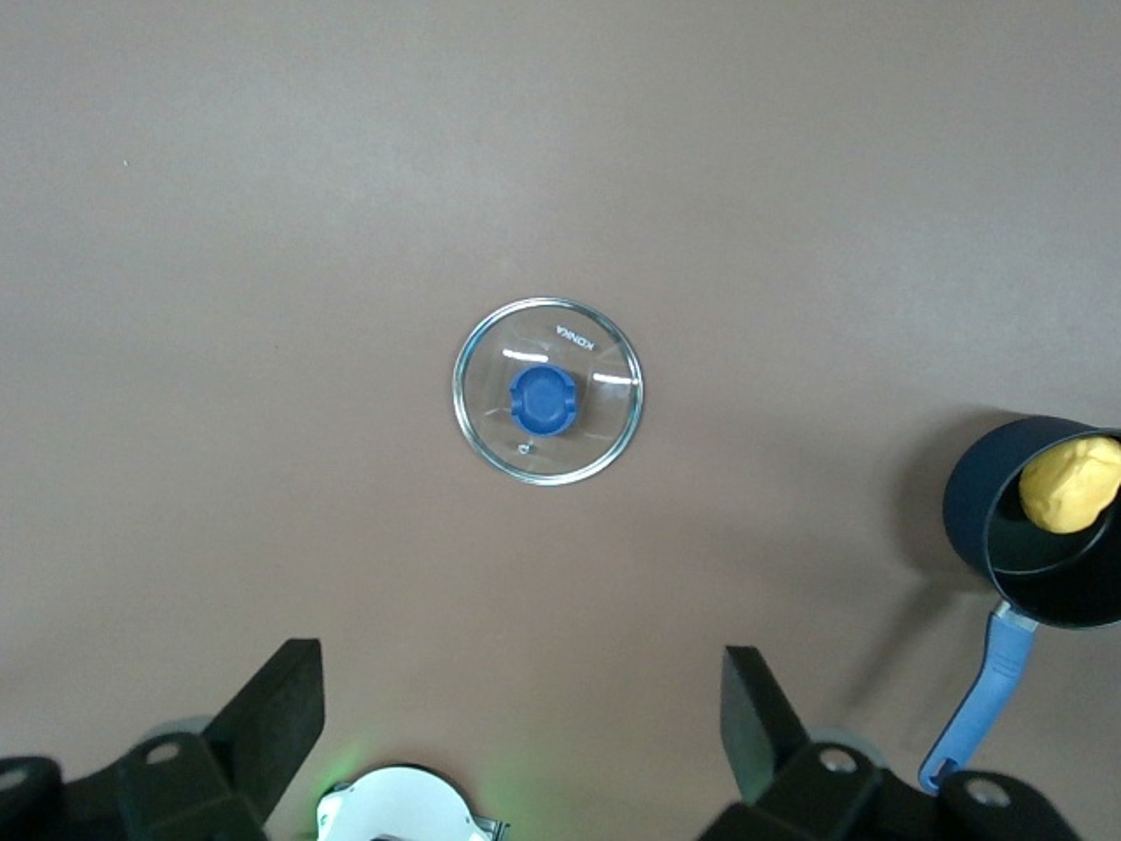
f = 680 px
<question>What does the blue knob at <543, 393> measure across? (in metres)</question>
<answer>About 0.053 metres.</answer>
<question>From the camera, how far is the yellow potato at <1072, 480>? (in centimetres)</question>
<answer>Estimated at 56.3 centimetres.</answer>
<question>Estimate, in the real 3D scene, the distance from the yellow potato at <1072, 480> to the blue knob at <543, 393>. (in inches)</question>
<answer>Estimated: 17.7 inches.</answer>
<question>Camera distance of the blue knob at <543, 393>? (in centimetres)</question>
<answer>It's roughly 56.9 centimetres from the lens.</answer>
